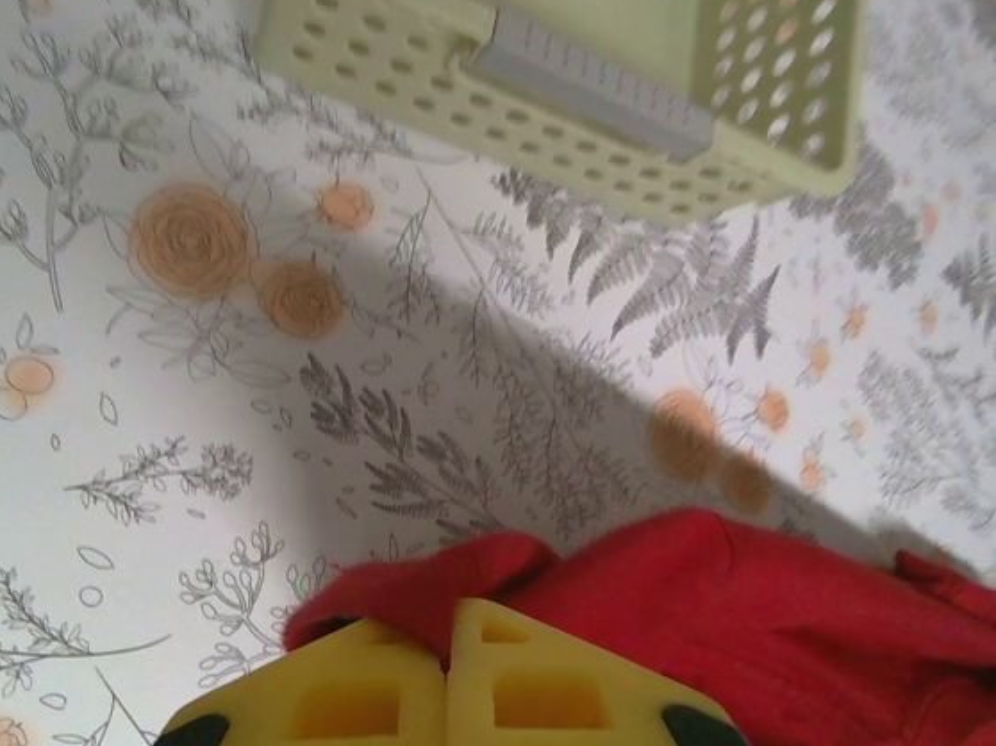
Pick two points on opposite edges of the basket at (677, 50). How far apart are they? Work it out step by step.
Actual span ≈ 19.9 cm
Edges: (304, 86), (859, 86)
Apparent span = 859 − 304 = 555 px
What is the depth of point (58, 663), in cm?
20.4
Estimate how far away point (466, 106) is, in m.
0.24
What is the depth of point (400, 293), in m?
0.26
